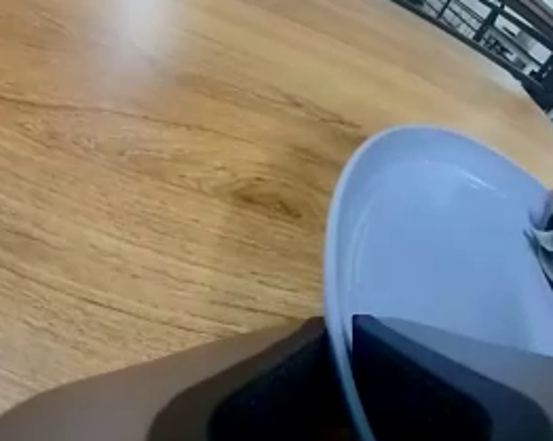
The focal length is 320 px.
Ranking pixel <150, 171> and pixel <543, 5> by distance from the camera, which comes out farther?
Answer: Pixel <543, 5>.
Ranking pixel <174, 220> and pixel <412, 102> by distance from the camera, which comes out farther?
Answer: Pixel <412, 102>.
How far off is pixel <43, 74> from whoever took this picture (cm)?
Answer: 14.7cm.
